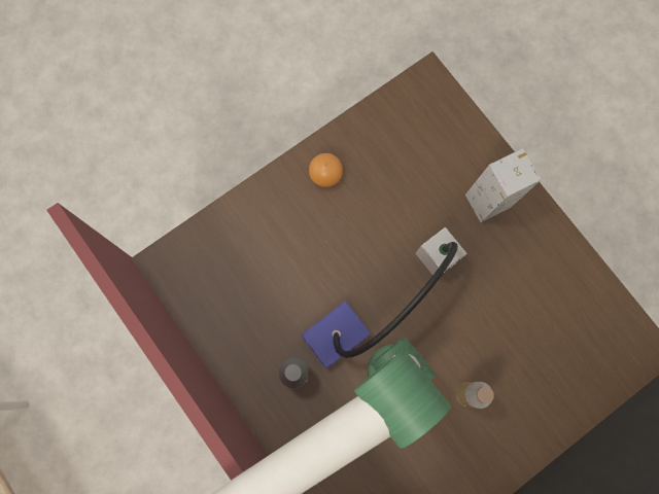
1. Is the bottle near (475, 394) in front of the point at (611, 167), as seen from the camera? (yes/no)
yes
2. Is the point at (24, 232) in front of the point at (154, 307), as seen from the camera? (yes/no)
no
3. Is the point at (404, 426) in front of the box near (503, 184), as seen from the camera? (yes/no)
yes
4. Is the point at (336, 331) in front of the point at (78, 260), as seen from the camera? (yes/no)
yes
